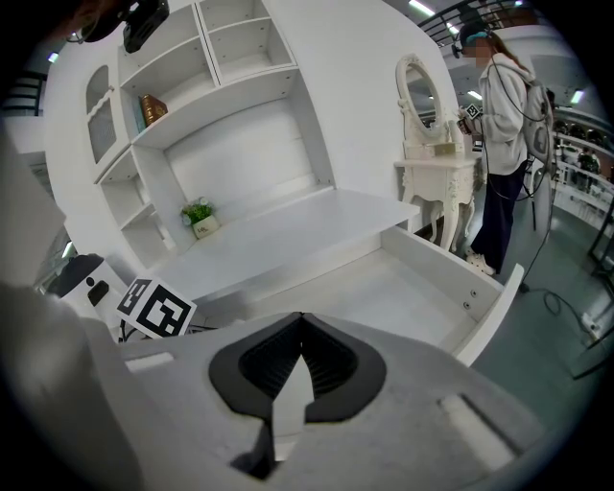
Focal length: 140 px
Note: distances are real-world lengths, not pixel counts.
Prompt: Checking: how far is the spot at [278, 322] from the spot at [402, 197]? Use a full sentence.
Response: A string stretched from the spot at [278, 322] to the spot at [402, 197] would measure 49.6 inches.

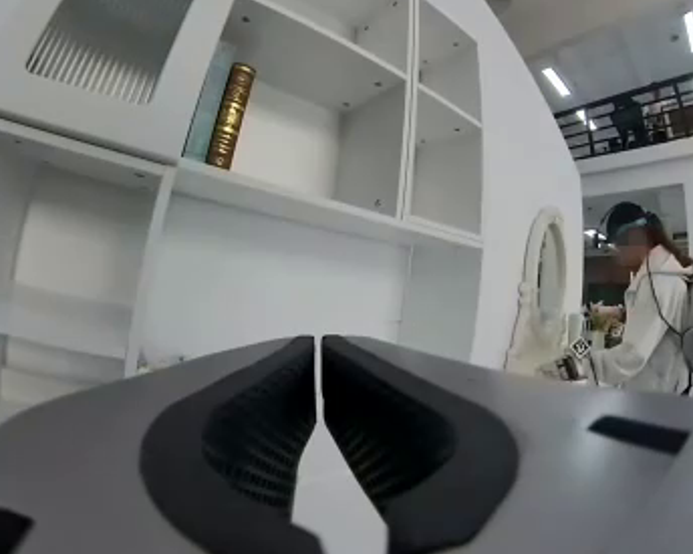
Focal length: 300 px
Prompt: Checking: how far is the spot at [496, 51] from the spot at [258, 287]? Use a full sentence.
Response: A string stretched from the spot at [496, 51] to the spot at [258, 287] would measure 66.0 inches.

